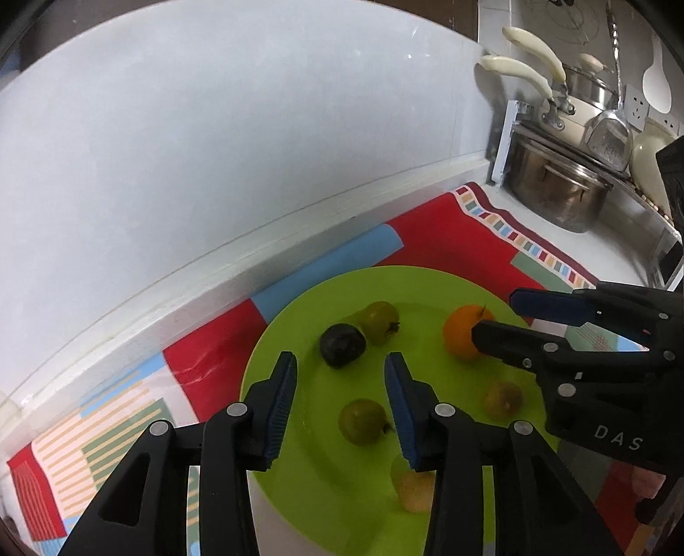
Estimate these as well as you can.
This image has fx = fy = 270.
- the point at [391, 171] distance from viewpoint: 27.5 centimeters
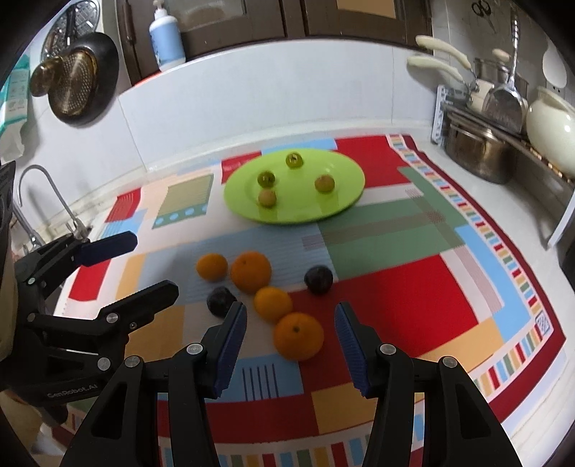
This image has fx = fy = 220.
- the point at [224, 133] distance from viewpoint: 40.5 centimeters
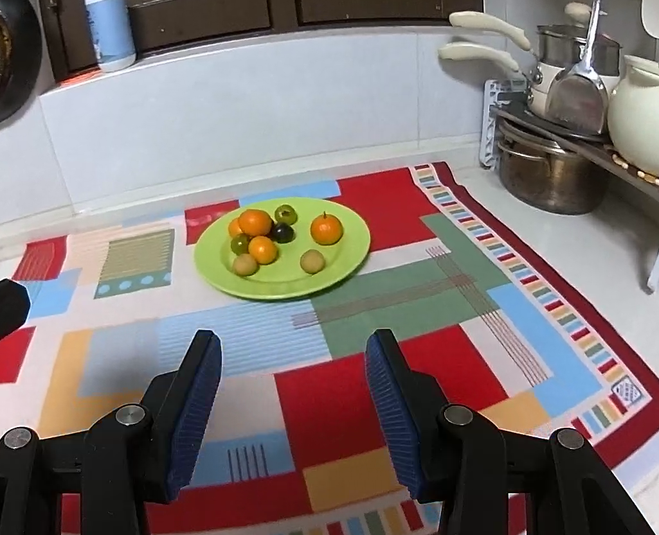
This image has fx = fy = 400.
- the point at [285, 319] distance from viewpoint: 40.8 centimeters
